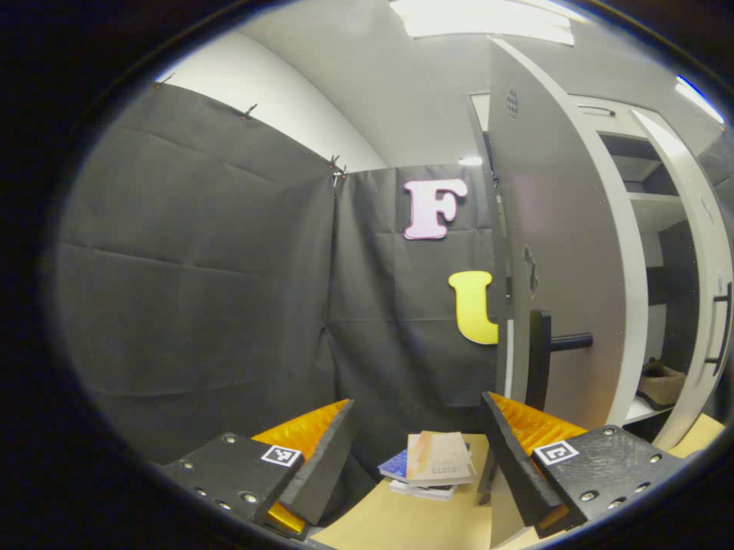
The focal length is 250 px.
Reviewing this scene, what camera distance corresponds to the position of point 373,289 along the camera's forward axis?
1.06 metres

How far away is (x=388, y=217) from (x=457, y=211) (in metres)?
0.33

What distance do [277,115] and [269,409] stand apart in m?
1.83

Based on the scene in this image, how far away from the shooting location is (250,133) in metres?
0.77

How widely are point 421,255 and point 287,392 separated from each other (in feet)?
2.80

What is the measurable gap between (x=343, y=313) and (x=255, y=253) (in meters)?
0.48

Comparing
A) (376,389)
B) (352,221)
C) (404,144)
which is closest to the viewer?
(376,389)

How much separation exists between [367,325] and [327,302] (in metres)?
0.22

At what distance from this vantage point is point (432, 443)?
2.098 ft

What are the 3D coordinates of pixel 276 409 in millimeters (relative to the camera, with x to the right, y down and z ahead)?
(-361, 546, 727)

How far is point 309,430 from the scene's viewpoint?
99 millimetres

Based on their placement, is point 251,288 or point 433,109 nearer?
point 251,288

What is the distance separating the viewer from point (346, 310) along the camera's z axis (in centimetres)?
106.1

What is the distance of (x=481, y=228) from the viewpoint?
101.5cm

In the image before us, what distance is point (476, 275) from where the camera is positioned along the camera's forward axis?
950mm

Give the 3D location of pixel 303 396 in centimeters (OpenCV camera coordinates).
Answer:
(-27.7, 53.9, 84.1)

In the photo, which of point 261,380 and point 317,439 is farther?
point 261,380

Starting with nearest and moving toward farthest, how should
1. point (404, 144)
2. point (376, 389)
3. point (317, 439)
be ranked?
point (317, 439), point (376, 389), point (404, 144)

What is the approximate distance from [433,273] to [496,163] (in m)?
0.71

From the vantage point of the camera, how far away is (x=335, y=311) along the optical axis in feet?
3.52

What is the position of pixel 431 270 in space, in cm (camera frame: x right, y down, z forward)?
(27.6, -2.1, 102.2)

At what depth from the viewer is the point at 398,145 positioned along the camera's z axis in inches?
103.27

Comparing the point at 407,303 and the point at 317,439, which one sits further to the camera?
the point at 407,303
